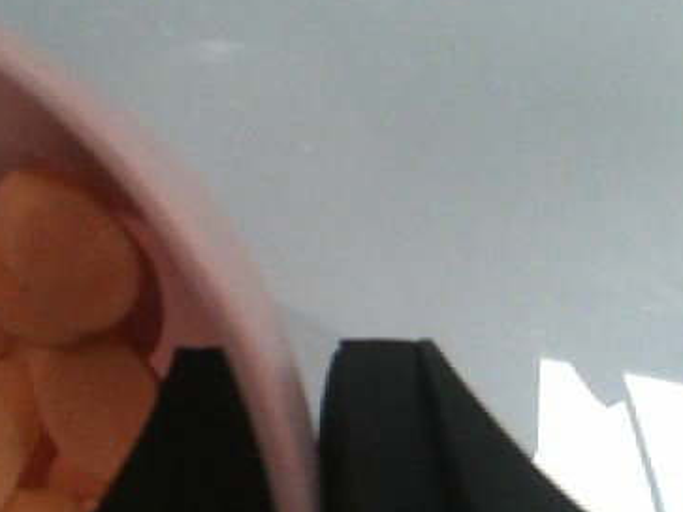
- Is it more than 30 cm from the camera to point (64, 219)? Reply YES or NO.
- NO.
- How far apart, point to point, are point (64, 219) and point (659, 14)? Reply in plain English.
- As the crow flies, point (64, 219) to point (659, 14) is 12.7 cm.
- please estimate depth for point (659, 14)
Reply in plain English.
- Point (659, 14) is at a depth of 19.0 cm.
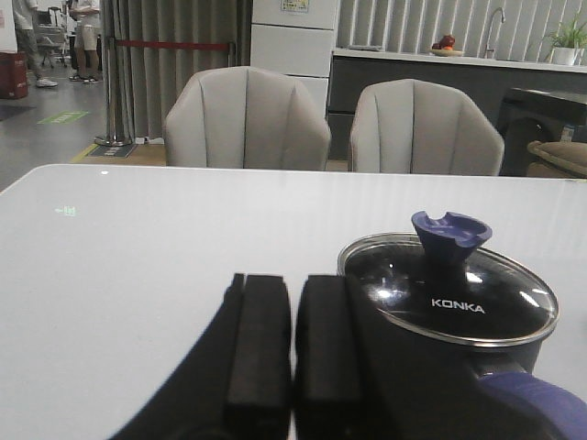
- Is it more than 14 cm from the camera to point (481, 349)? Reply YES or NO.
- YES.
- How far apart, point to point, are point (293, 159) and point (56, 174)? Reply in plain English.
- As the crow flies, point (293, 159) to point (56, 174) is 70.4 cm.
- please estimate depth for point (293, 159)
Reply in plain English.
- Point (293, 159) is at a depth of 136.3 cm.
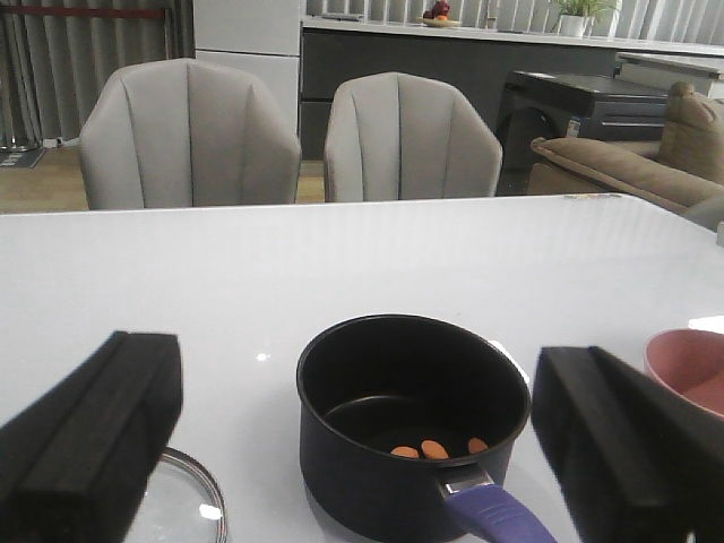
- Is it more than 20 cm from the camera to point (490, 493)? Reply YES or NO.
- YES.
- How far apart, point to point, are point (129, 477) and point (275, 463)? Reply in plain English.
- As the crow flies, point (129, 477) to point (275, 463) is 38.0 cm.
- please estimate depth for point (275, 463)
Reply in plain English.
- Point (275, 463) is at a depth of 43.4 cm.
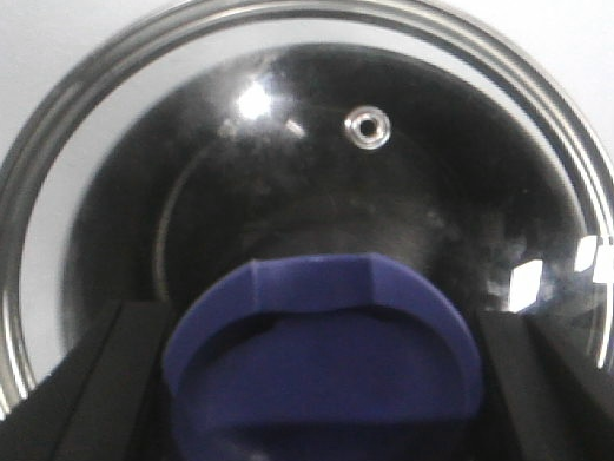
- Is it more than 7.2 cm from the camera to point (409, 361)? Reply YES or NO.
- YES.
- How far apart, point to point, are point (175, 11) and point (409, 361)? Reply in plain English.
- As the crow flies, point (175, 11) to point (409, 361) is 13.9 cm.
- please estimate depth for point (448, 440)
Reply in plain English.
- Point (448, 440) is at a depth of 9.5 cm.
